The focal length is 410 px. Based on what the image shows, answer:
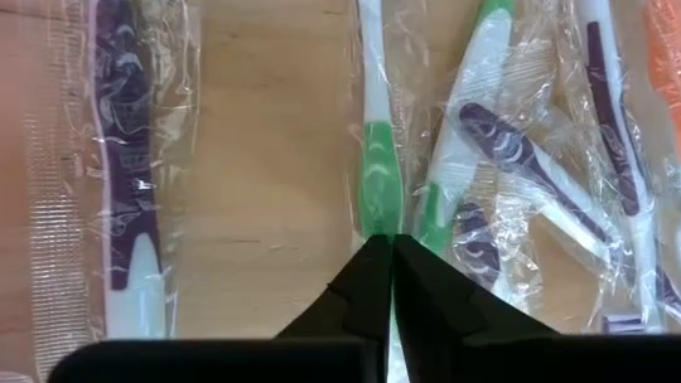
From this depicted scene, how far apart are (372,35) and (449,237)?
0.200 feet

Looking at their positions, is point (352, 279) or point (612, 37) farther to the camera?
point (612, 37)

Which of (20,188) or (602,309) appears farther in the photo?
(602,309)

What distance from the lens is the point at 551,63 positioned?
0.402 feet

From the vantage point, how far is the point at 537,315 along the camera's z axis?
138 millimetres

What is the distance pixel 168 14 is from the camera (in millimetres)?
90

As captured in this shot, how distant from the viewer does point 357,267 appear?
0.274 ft

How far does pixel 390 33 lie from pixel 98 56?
0.225 ft

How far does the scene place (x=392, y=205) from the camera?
0.115 meters

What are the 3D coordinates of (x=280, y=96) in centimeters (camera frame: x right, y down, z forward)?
(-1.4, -2.3, 10.0)

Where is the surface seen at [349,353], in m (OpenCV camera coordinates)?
(0.001, 0.014, 0.035)

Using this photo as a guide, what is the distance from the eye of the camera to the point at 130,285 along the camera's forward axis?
99mm

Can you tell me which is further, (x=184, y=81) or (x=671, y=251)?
(x=671, y=251)

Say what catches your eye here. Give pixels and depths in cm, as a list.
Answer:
- green-and-white toothbrush [377,151]: 11.1 cm

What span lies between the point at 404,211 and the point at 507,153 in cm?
3.7

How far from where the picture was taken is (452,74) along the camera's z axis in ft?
0.379

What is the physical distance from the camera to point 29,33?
0.083 meters

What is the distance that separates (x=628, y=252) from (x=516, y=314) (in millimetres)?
105
